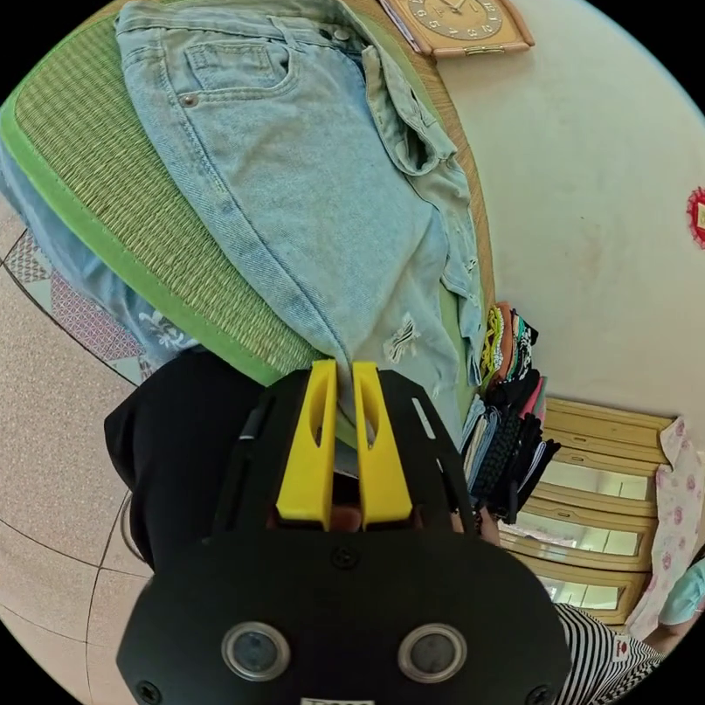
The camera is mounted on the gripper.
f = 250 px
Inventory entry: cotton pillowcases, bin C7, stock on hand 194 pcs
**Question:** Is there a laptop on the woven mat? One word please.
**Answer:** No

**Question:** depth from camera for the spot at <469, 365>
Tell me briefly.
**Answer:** About 25.5 inches from the camera.

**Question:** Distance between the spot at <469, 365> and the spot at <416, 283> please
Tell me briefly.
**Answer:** It comes to 17.3 inches.

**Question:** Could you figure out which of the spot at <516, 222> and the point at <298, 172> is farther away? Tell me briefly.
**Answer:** It would be the spot at <516, 222>.

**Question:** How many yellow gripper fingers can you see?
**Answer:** There are two yellow gripper fingers.

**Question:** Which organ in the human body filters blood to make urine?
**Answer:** The kidneys

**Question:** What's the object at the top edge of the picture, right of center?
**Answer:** It's a clock with a wooden frame.

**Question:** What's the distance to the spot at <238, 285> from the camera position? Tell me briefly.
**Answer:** 5.6 inches or so.

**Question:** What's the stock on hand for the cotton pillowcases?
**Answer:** The stock on hand is 194 pcs.

